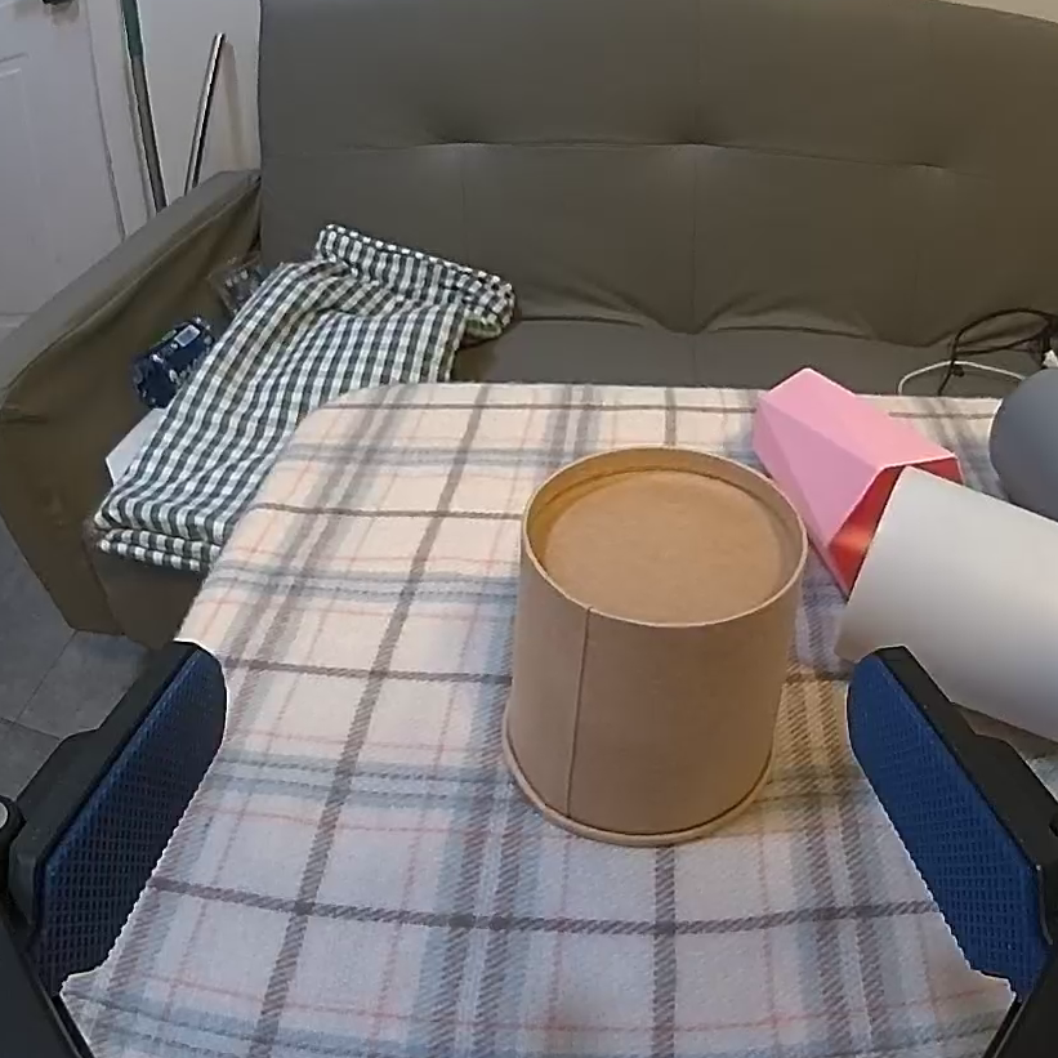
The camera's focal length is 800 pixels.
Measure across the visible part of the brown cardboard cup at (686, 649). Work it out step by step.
True span ≈ 7.2 cm
Endpoints: (512, 626), (790, 664)
Span in the image = sqrt((790 - 512)^2 + (664 - 626)^2) = 281 px
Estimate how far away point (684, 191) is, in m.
0.928
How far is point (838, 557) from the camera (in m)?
0.275
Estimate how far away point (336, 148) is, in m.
0.975
